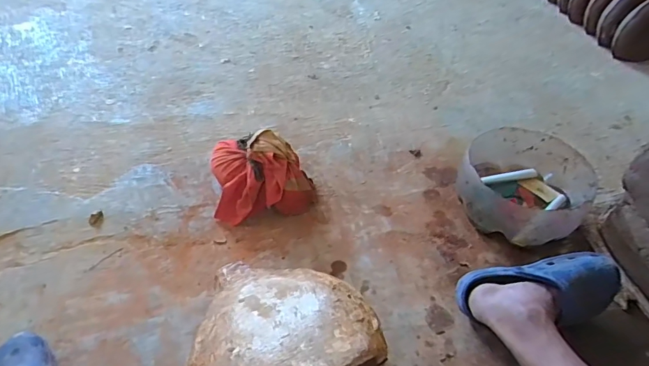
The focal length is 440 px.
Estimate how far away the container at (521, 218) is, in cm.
89.5
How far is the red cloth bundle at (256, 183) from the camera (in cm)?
90.2
